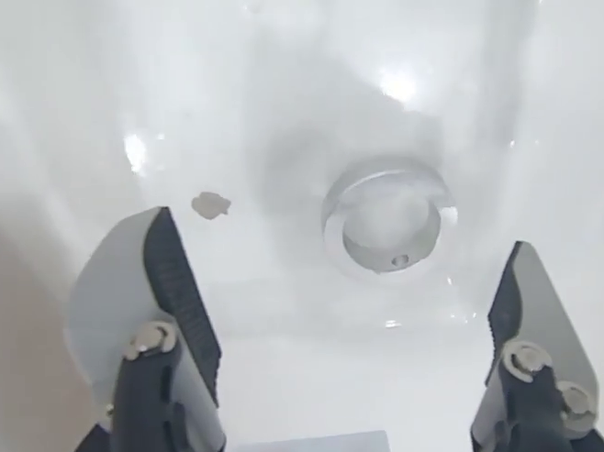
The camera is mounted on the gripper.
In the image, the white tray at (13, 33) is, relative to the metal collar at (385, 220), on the left.
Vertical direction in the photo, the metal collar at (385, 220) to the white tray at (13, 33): up.
